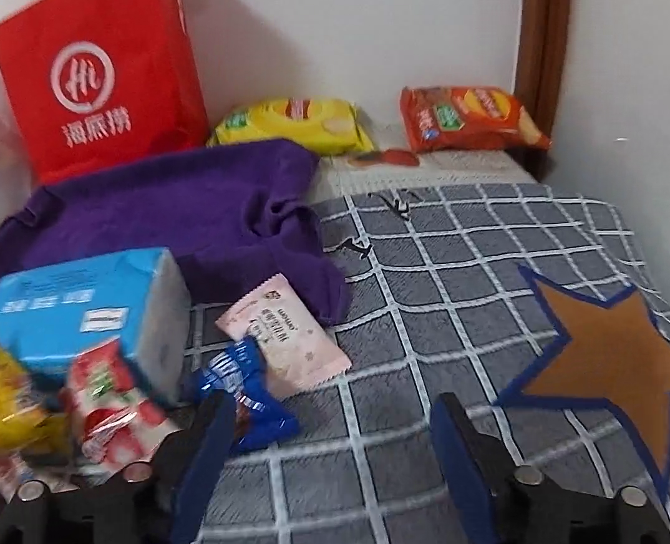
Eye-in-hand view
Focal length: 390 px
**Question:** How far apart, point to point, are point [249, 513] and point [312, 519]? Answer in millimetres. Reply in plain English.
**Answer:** The vector from point [249, 513] to point [312, 519] has a length of 30 mm.

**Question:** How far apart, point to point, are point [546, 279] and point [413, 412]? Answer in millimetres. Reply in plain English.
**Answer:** The vector from point [546, 279] to point [413, 412] has a length of 157 mm.

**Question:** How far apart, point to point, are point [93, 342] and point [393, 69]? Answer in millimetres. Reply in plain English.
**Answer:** The vector from point [93, 342] to point [393, 69] has a length of 487 mm.

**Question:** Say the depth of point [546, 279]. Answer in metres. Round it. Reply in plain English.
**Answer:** Measured from the camera, point [546, 279] is 0.26 m away.

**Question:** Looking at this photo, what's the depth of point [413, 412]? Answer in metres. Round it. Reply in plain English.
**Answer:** The distance between the lens and point [413, 412] is 0.19 m.

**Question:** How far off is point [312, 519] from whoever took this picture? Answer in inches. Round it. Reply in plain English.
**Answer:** Measured from the camera, point [312, 519] is 6 in away.

